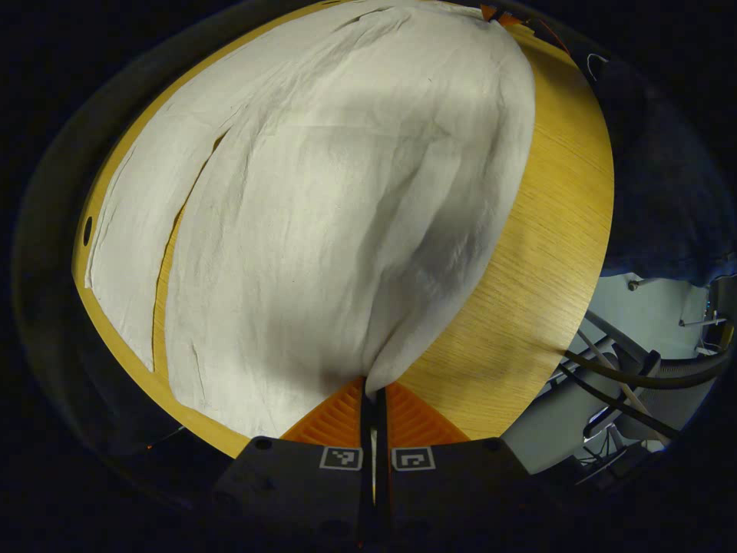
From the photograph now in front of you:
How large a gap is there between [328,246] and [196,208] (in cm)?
11.0

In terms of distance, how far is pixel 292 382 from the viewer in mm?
138

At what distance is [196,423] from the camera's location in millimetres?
168

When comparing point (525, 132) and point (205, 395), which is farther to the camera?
point (205, 395)

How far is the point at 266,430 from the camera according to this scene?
14.7 cm

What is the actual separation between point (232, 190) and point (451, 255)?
0.14 meters

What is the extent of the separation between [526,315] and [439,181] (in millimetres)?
96

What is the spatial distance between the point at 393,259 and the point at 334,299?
39mm

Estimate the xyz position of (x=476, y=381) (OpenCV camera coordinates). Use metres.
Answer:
(0.063, 0.070, 0.122)

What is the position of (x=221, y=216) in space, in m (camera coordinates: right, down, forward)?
(-0.096, -0.044, 0.135)

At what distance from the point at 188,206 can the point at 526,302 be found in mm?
236

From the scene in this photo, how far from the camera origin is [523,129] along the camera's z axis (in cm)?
10.4

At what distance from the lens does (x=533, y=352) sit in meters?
0.12

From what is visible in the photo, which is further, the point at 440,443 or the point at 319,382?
the point at 319,382

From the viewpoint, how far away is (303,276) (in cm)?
13.0

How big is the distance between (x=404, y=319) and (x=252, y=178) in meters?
0.13

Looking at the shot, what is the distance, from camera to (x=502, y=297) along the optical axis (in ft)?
0.39

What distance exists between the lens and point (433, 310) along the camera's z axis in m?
0.12

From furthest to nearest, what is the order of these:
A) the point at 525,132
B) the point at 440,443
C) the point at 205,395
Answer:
the point at 205,395, the point at 525,132, the point at 440,443

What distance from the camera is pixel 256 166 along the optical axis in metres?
0.13

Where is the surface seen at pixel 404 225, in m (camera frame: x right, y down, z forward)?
(0.018, -0.029, 0.119)

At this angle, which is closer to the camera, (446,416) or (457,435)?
(457,435)

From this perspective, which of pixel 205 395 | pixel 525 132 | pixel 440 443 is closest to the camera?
pixel 440 443
